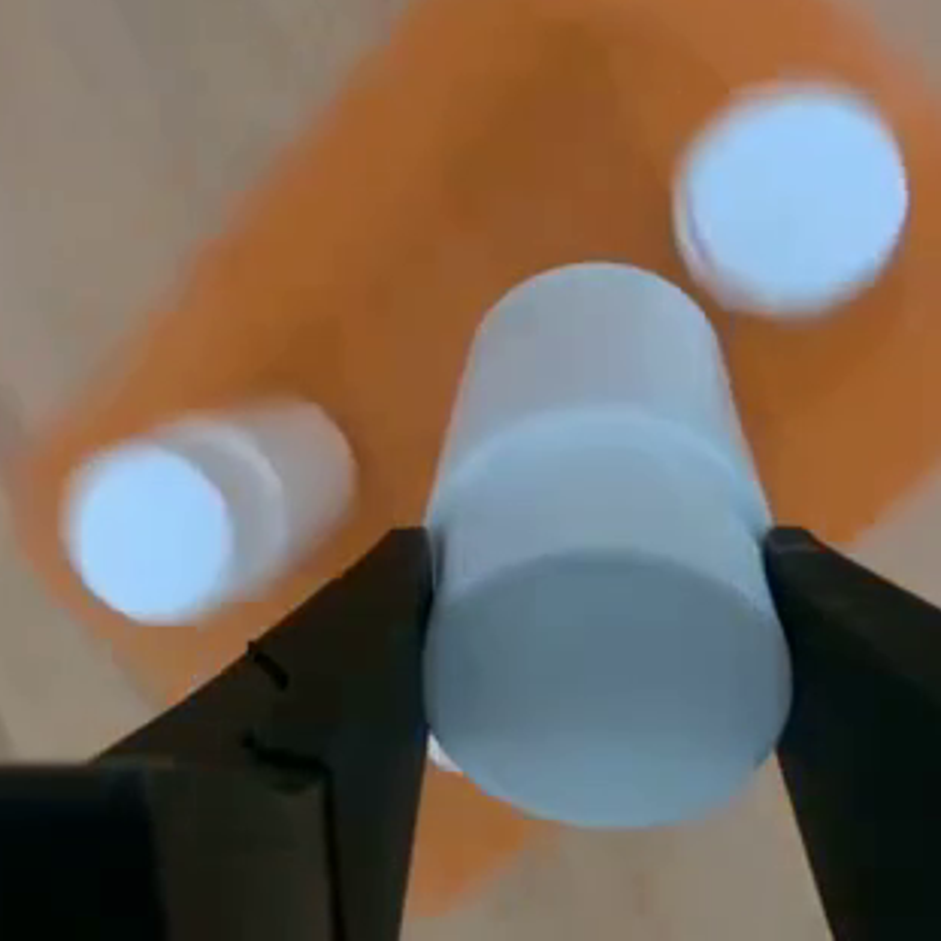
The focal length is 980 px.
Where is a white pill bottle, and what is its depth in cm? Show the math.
Pixel: (600, 579)
Endpoints: (440, 546), (760, 546)
Span in pixels = 760 - 440 = 320 px
Real span ~ 3.2 cm
Depth = focal length * real span / span in pixels = 980 * 3.2 / 320 = 9.8 cm
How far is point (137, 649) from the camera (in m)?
0.277
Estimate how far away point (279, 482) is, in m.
0.209
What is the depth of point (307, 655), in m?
0.074
